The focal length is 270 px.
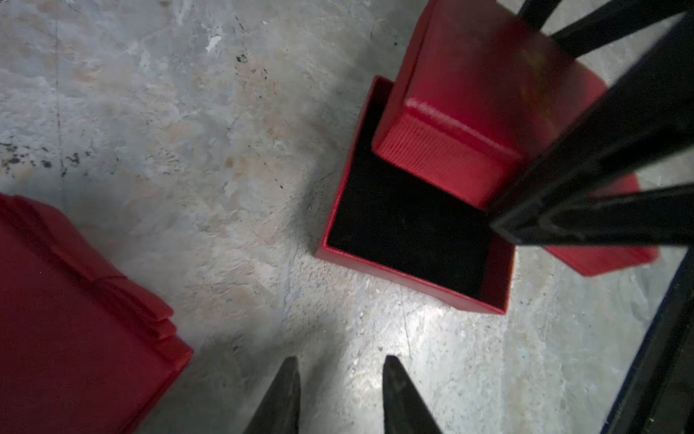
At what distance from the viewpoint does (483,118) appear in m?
0.077

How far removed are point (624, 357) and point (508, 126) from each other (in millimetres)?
174

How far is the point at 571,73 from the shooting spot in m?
0.108

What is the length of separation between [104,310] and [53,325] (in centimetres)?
1.3

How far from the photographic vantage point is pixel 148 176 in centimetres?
12.2

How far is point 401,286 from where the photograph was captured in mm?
138

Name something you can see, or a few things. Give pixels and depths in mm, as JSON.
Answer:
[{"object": "grey marbled table", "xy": [171, 116], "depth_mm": 129}, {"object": "closed red box", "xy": [47, 321], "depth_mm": 75}]

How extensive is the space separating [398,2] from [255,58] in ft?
0.347

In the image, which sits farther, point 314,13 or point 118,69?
point 314,13

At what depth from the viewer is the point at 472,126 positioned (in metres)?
0.074

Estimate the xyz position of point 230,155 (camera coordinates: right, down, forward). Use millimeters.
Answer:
(-59, -29, 132)

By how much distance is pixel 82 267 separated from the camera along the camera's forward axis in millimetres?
81

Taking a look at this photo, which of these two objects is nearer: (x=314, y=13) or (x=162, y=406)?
(x=162, y=406)

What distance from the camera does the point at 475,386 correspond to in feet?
0.448

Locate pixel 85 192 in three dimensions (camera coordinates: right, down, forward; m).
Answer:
(-0.116, -0.010, 0.114)

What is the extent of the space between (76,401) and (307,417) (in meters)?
0.080

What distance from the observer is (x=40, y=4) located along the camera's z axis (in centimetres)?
12.6

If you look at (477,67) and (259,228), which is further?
(259,228)
